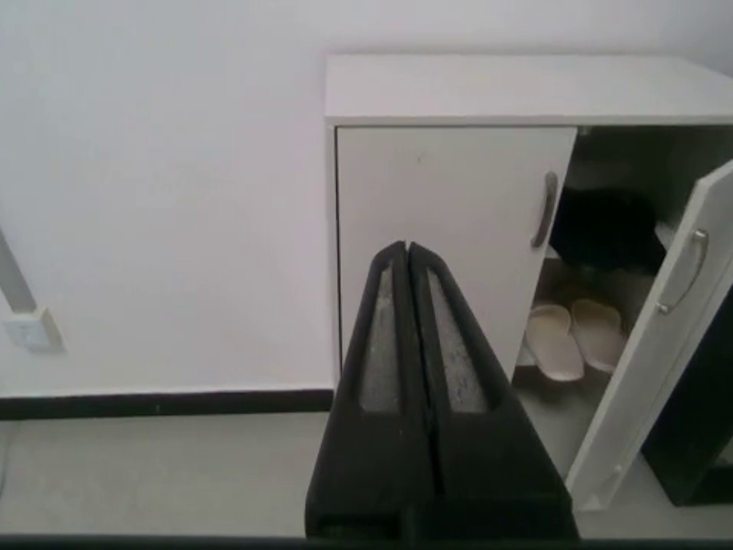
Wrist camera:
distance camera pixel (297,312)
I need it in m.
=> Its depth is about 0.853 metres.
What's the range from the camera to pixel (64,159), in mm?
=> Roughly 679 millimetres.
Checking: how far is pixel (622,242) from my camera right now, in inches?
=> Roughly 23.3 inches.
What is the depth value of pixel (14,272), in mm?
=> I'd estimate 767 millimetres.
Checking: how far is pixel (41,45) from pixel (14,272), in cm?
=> Roughly 35.2 centimetres in a straight line.
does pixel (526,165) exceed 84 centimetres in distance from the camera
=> no
